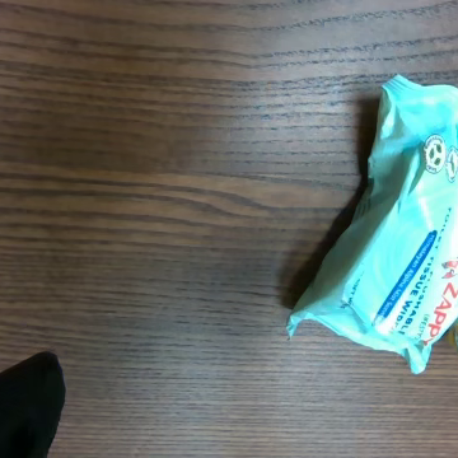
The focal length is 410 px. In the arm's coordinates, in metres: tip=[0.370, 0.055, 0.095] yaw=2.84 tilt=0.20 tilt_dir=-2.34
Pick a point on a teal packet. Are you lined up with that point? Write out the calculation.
Teal packet: pixel (407, 260)
Where the gripper would land: (250, 241)
Gap right in the image ~ 0.064 m
Gap up in the image ~ 0.000 m
Image right, in the arm's axes = (cos(yaw), sin(yaw)) = (cos(2.84), sin(2.84)) = (-0.955, 0.297)
Image up, in the arm's axes = (-sin(yaw), cos(yaw)) = (-0.297, -0.955)
Move = gap right * image right + gap up * image up = 0.064 * (-0.955, 0.297) + 0.000 * (-0.297, -0.955) = (-0.061, 0.019) m
Target = tip + move = (0.370, 0.055) + (-0.061, 0.019) = (0.309, 0.074) m
Distance to move = sqrt((-0.061)**2 + 0.019**2) = 0.064 m
Lined up (within 0.02 m)? 0.064 >= 0.02, so no
